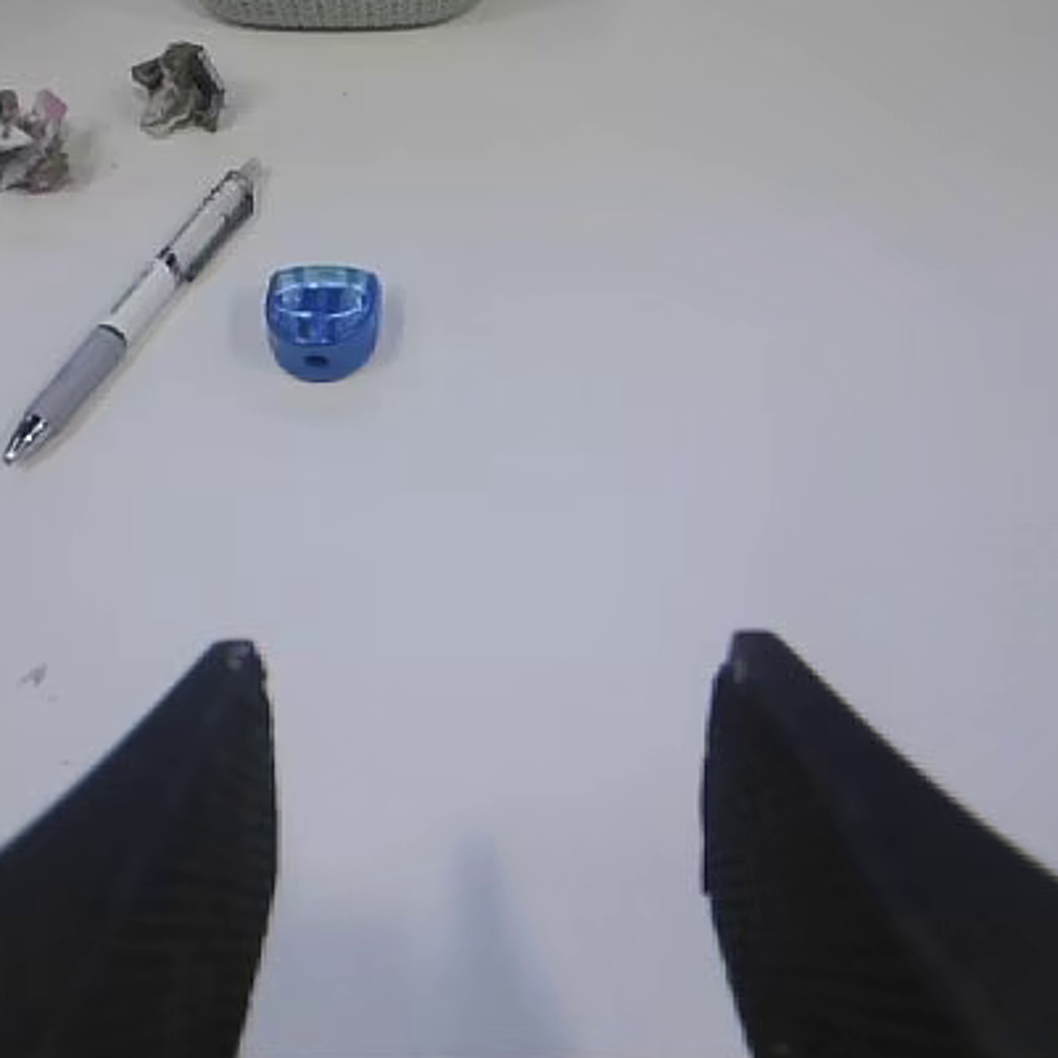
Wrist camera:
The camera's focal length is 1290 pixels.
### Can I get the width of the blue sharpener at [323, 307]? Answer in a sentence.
The span of the blue sharpener at [323, 307] from edge to edge is 4 cm.

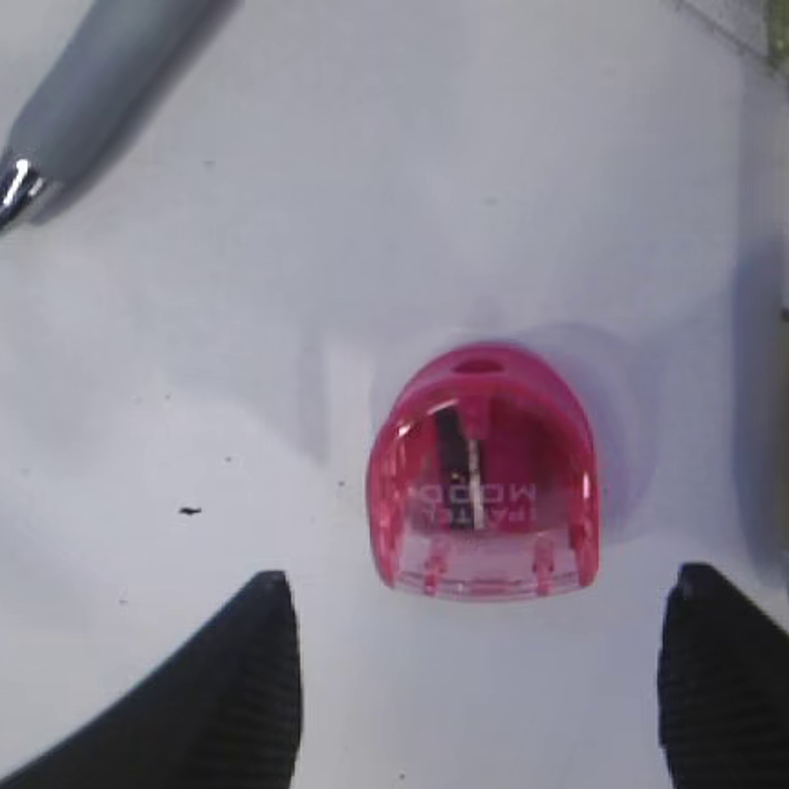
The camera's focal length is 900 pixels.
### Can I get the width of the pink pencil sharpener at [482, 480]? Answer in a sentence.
The span of the pink pencil sharpener at [482, 480] from edge to edge is 4 cm.

